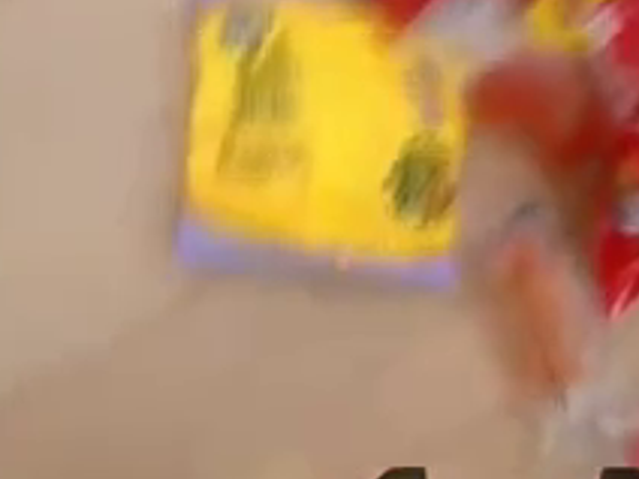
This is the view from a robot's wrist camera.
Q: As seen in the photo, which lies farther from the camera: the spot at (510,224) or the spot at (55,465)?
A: That would be the spot at (510,224).
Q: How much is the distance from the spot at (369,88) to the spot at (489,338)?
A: My estimate is 3.1 inches.
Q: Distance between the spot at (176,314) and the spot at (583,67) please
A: The distance is about 5.4 inches.
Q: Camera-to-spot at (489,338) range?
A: I'd say 11.1 inches.
